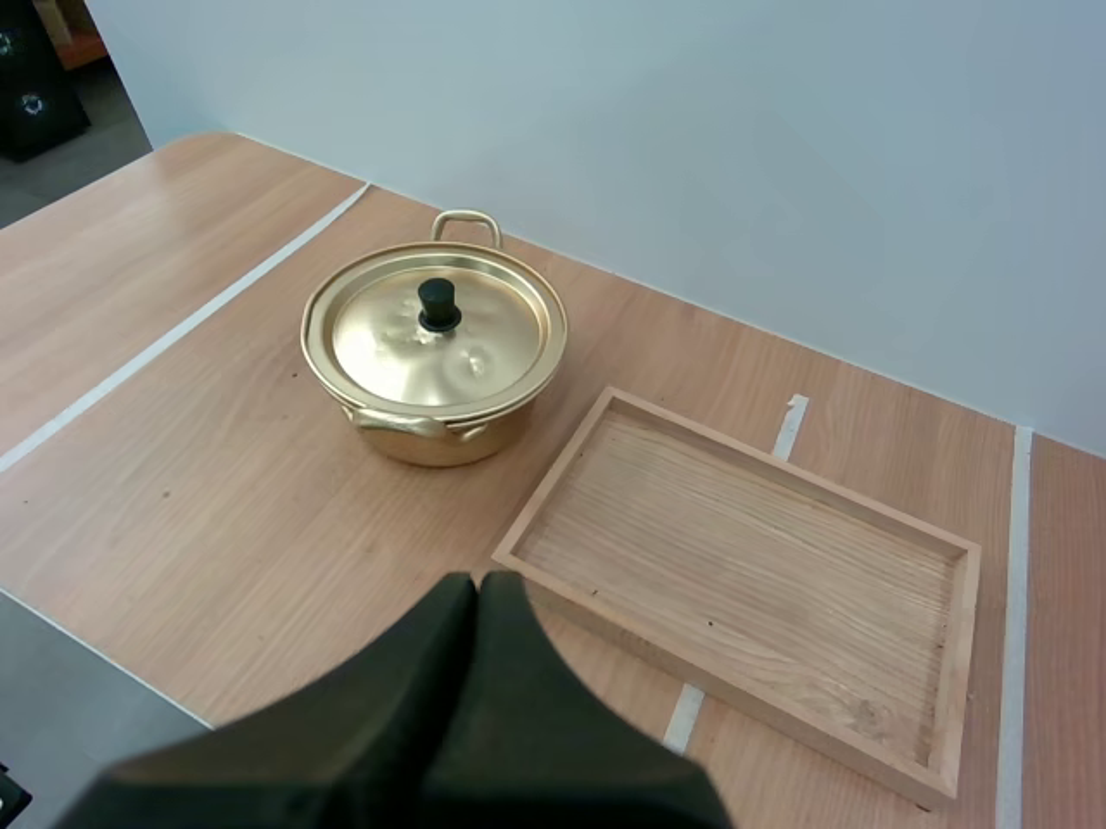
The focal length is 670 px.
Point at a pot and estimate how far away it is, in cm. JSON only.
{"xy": [432, 346], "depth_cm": 41.8}
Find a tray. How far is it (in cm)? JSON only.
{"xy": [745, 570], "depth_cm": 40.8}
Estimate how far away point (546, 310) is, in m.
0.45
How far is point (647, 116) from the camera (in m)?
0.49
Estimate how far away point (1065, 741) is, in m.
0.36
